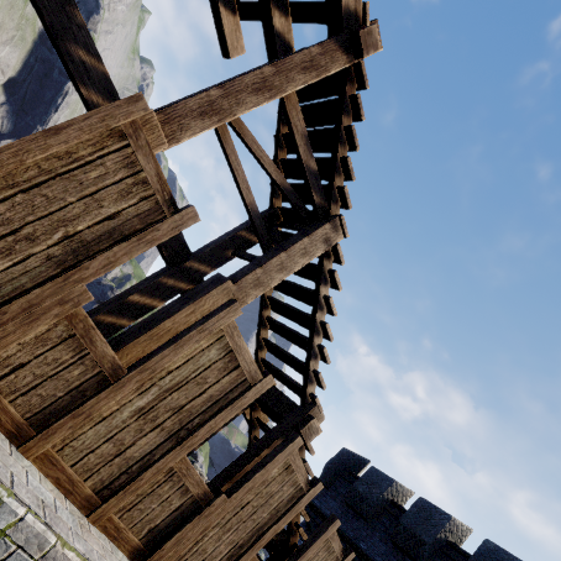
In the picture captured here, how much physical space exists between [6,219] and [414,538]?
14910 mm

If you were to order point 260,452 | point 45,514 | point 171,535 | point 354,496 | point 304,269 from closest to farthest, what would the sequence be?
point 45,514 → point 171,535 → point 260,452 → point 304,269 → point 354,496

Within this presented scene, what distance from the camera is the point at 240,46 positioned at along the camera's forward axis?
686cm

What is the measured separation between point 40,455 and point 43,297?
1383 millimetres

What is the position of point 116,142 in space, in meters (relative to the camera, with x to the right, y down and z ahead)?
(-1.26, -1.06, 3.01)

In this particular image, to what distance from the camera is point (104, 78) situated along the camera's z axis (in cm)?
463

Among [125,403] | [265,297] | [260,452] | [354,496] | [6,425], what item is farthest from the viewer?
[354,496]

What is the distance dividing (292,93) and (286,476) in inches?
186

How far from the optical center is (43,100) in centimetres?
7455

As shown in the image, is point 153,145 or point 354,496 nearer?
point 153,145

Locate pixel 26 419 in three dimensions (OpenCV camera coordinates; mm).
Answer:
(-2064, 1127, 3107)

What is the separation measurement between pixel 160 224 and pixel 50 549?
257cm

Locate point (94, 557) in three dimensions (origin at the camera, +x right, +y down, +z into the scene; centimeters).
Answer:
(-154, 229, 316)

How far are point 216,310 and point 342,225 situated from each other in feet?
7.86

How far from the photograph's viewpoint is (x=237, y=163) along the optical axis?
4.68m

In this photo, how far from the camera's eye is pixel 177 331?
4462 mm

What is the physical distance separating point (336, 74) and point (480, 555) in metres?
13.4

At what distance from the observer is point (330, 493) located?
16710 mm

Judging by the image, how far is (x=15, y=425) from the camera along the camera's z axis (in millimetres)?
3038

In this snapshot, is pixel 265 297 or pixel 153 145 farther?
pixel 265 297

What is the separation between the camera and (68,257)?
2990 mm

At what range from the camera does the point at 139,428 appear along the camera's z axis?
3.68m

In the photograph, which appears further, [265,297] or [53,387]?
[265,297]
